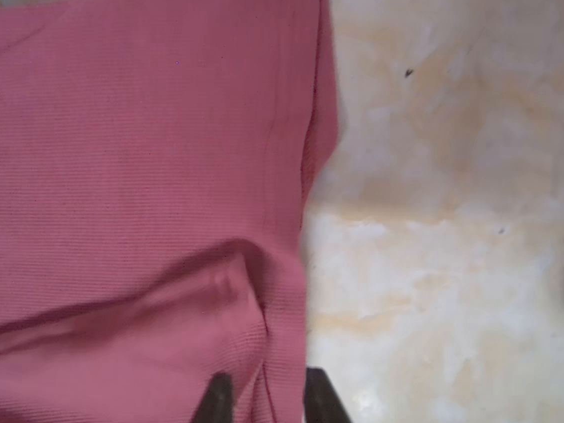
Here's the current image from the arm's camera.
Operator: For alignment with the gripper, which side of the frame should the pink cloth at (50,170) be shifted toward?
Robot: right
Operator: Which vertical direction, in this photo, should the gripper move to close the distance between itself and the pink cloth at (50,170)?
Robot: up
